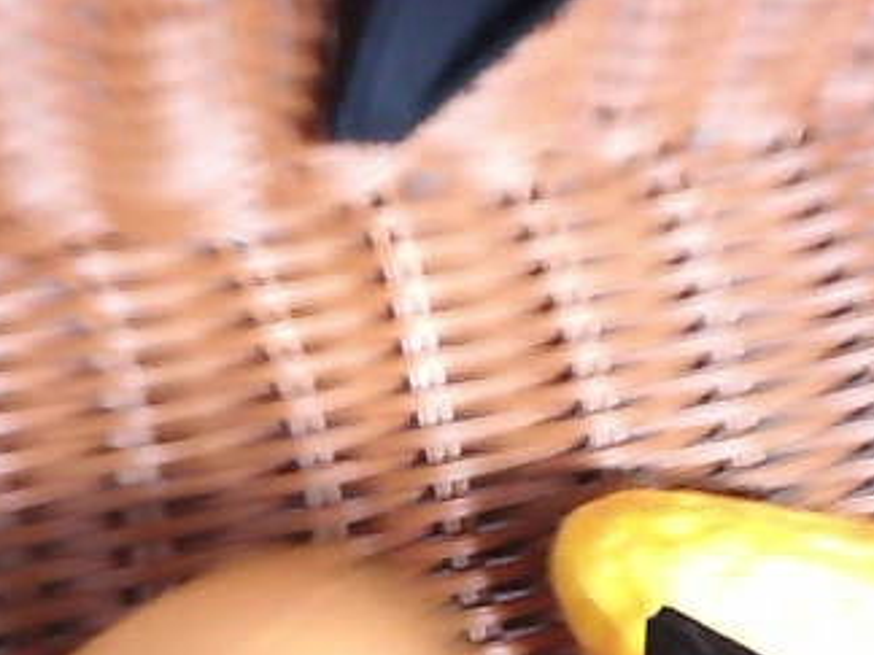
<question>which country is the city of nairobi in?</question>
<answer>nairobi is in kenya.</answer>
<question>Is the gripper lined up with the yellow vegetable at <842, 621> to within 4 centimetres?</question>
<answer>no</answer>
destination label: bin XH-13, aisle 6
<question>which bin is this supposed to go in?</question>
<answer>it should go in bin XH-13.</answer>
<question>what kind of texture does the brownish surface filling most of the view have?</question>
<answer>a woven, wicker-like weave</answer>
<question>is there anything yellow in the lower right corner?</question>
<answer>yes, there's a smooth, rounded yellow object there.</answer>
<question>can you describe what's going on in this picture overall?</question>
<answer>it's a close, blurry view of a brown woven surface, like the inside of a basket. a bright yellow rounded object sits at the lower right with a black piece in front of it, and a blurry tan rounded shape is at the lower left. a dark tapered shape pokes in from the top.</answer>
